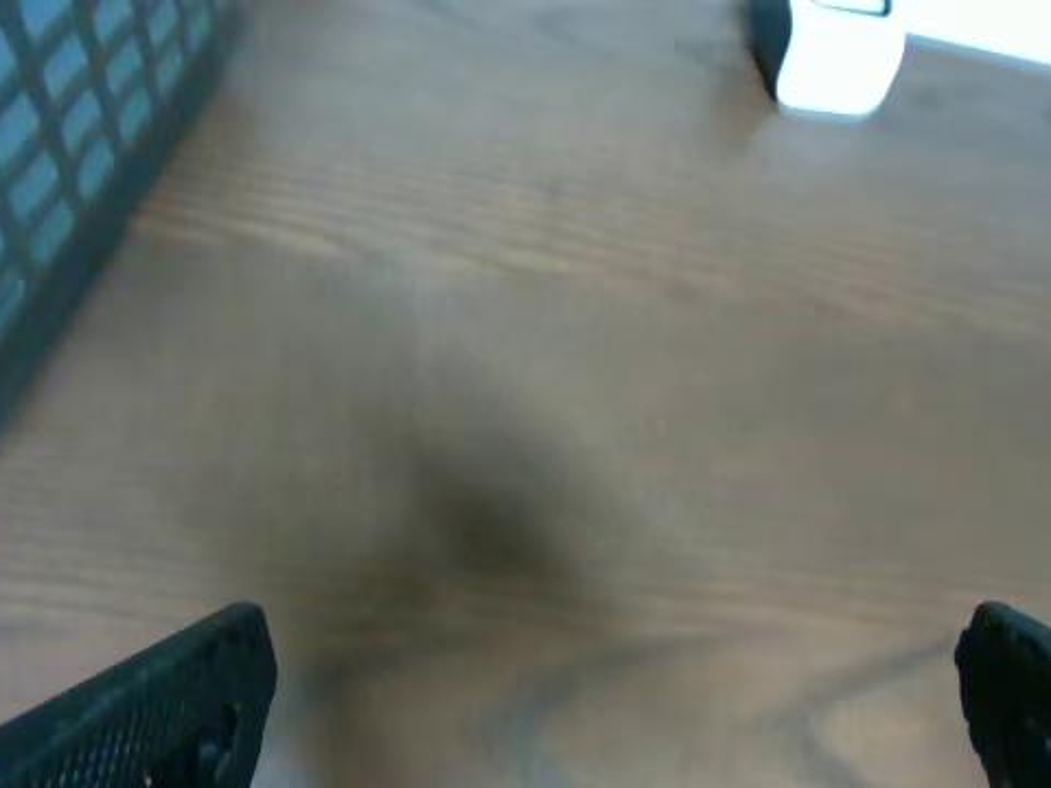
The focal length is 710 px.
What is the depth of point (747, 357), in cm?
37.9
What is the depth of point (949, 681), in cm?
30.5
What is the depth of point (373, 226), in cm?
37.1
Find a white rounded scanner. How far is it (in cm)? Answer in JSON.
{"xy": [826, 42], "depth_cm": 47.6}
